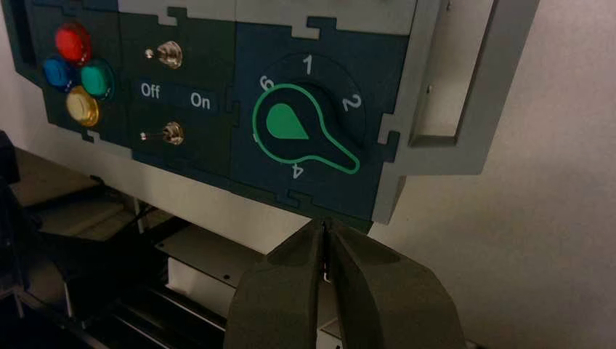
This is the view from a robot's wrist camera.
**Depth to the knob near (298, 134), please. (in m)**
About 0.160 m.

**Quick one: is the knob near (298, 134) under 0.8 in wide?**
nope

